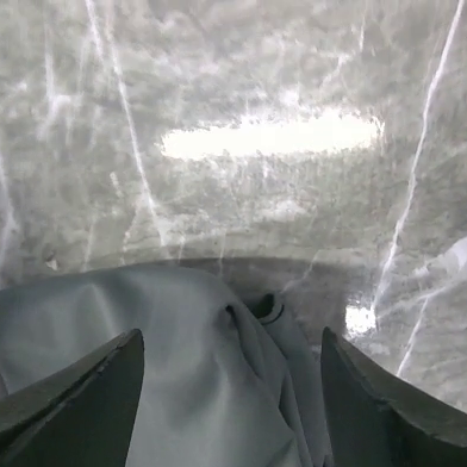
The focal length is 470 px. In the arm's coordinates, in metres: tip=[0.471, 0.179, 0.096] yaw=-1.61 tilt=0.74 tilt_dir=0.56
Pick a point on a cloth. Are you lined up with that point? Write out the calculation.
Cloth: pixel (215, 417)
Where the gripper would land if it went straight down: (315, 281)
Error right in the picture ≈ -0.030 m
Error up in the picture ≈ -0.056 m
Picture right, in the arm's axes = (cos(yaw), sin(yaw)) = (cos(-1.61), sin(-1.61)) = (-0.039, -0.999)
Picture up, in the arm's axes = (-sin(yaw), cos(yaw)) = (0.999, -0.039)
Move = error right * picture right + error up * picture up = -0.030 * (-0.039, -0.999) + (-0.056) * (0.999, -0.039) = (-0.055, 0.032) m
Goal = tip + move = (0.471, 0.179) + (-0.055, 0.032) = (0.416, 0.211) m
Length of the move = sqrt((-0.055)^2 + 0.032^2) = 0.064 m
Lined up (within 0.02 m)? 0.064 >= 0.02, so no
